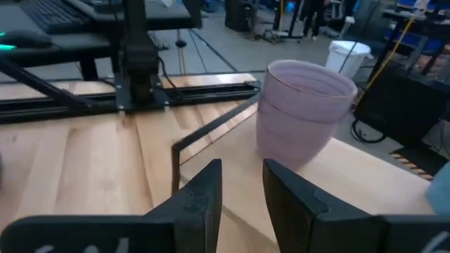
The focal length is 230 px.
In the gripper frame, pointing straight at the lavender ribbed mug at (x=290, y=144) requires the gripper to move down.
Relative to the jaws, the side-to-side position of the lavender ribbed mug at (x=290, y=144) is 5.8 centimeters right.
